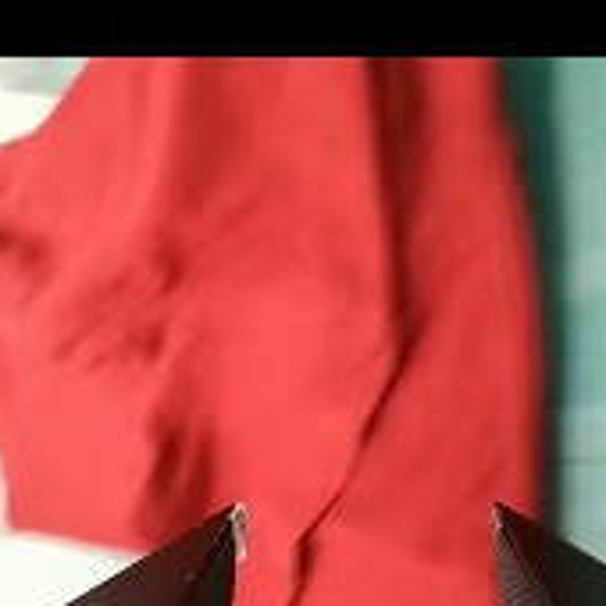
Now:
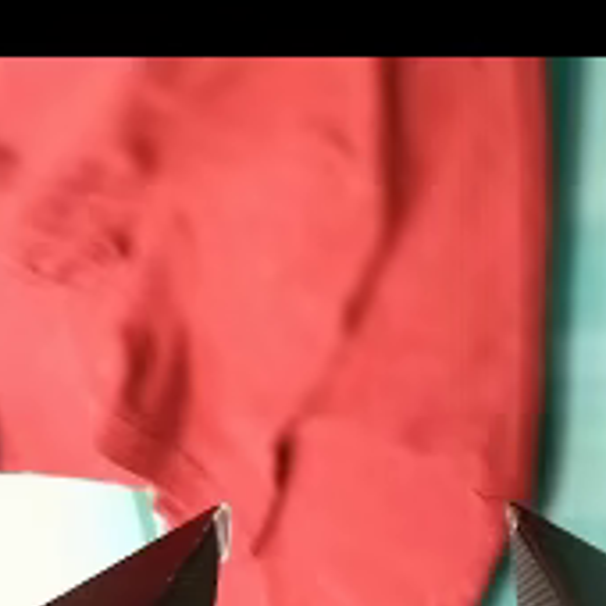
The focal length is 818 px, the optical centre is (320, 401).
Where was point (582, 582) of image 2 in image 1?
on the gripper
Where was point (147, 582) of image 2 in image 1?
on the gripper
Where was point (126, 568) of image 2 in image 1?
on the gripper
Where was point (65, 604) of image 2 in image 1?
on the gripper
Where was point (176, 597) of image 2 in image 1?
on the gripper
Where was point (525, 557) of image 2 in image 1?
on the gripper
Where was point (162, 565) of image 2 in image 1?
on the gripper
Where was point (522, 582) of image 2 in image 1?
on the gripper
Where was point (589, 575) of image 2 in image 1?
on the gripper
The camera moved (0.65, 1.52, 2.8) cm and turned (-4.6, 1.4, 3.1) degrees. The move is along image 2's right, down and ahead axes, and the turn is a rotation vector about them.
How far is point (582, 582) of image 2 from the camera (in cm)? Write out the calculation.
In image 1: it moves with the camera, so can't triangulate
Depth by eye ~ 13.0 cm
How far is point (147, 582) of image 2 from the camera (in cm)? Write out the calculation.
In image 1: it moves with the camera, so can't triangulate
Depth by eye ~ 12.4 cm
